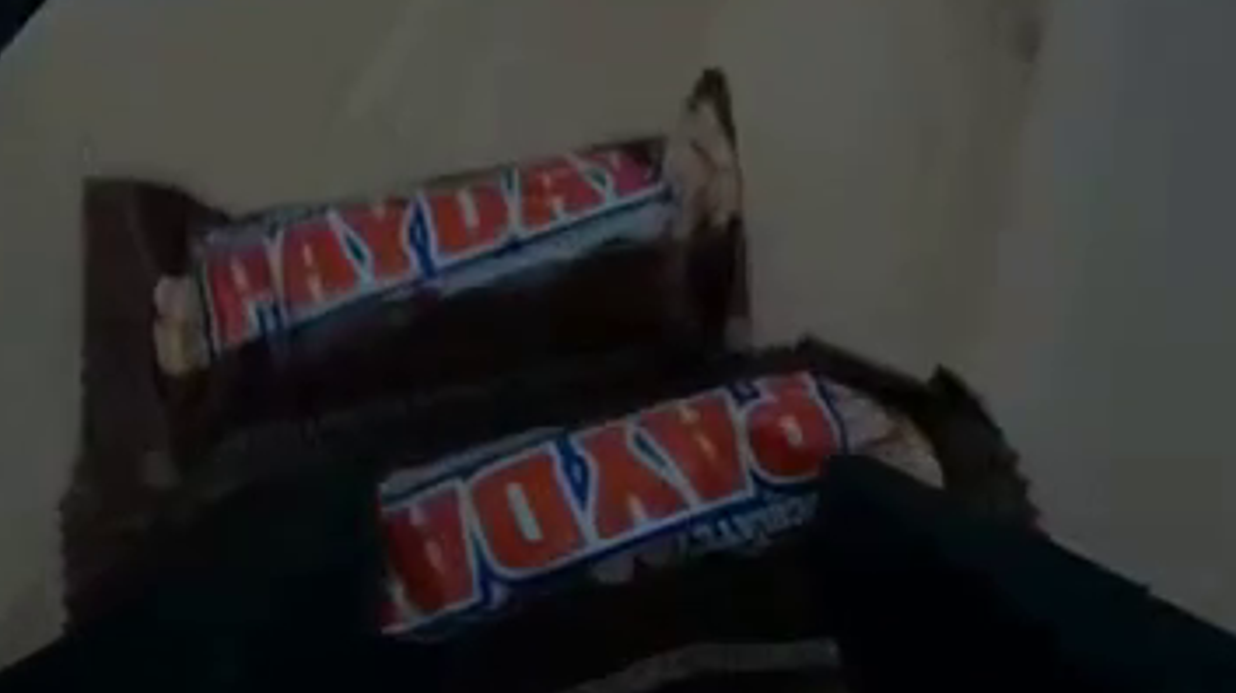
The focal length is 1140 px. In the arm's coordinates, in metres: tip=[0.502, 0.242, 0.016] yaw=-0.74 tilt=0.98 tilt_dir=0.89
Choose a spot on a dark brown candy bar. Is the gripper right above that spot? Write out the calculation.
Dark brown candy bar: pixel (302, 320)
Where the gripper would land: (615, 503)
Offset right in the picture ≈ -0.033 m
Offset up in the picture ≈ 0.023 m
Picture right, in the arm's axes = (cos(yaw), sin(yaw)) = (cos(-0.74), sin(-0.74)) = (0.738, -0.674)
Picture up, in the arm's axes = (-sin(yaw), cos(yaw)) = (0.674, 0.738)
Move = offset right × picture right + offset up × picture up = -0.033 × (0.738, -0.674) + 0.023 × (0.674, 0.738) = (-0.009, 0.039) m
Target = tip + move = (0.502, 0.242) + (-0.009, 0.039) = (0.493, 0.281) m
Distance to move = √((-0.009)² + 0.039²) = 0.040 m
Lined up (within 0.02 m)? 0.040 ≥ 0.02, so no
